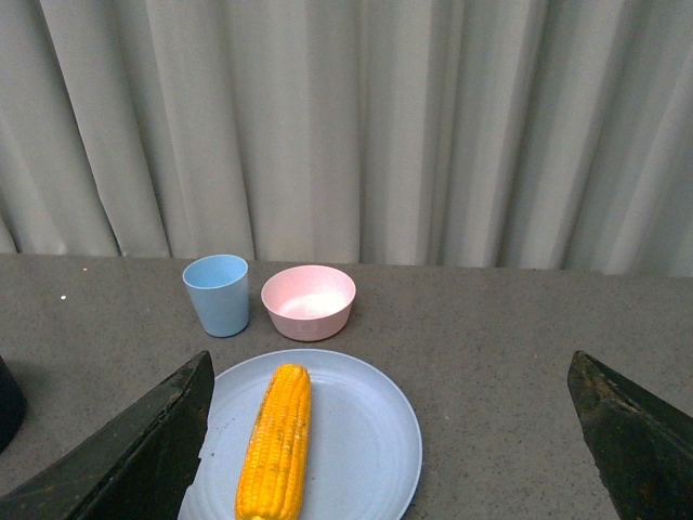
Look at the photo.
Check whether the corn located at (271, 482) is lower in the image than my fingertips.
Yes.
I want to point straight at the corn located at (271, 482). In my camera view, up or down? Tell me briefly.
In the picture, down.
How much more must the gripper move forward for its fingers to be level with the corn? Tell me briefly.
Roughly 11.7 cm.
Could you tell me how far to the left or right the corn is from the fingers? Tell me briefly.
About 6.4 cm to the left.
